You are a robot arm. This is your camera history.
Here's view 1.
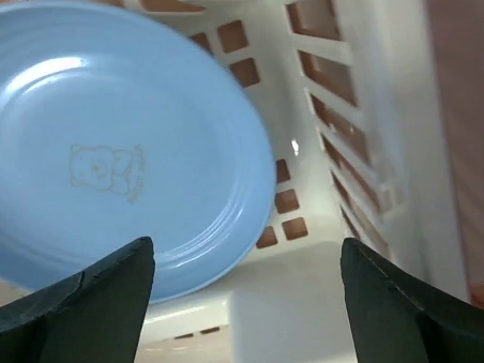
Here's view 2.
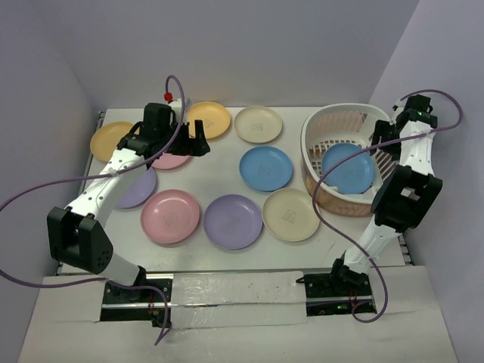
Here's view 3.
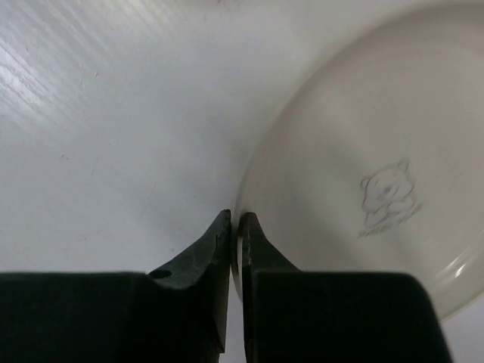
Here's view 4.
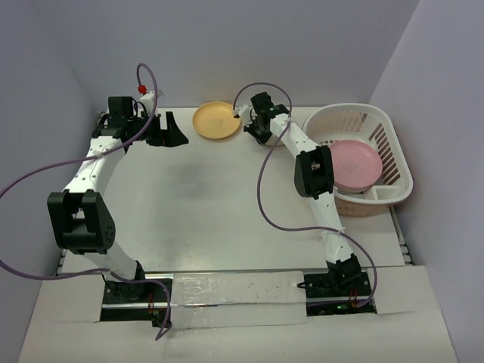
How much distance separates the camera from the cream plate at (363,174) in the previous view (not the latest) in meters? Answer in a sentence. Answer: The z-distance from the camera to the cream plate at (363,174) in the previous view (not the latest) is 0.149 metres.
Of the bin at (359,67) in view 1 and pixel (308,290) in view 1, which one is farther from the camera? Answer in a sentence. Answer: As for pixel (308,290) in view 1 and the bin at (359,67) in view 1, the farther away is pixel (308,290) in view 1.
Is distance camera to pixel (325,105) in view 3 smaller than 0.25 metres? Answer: Yep
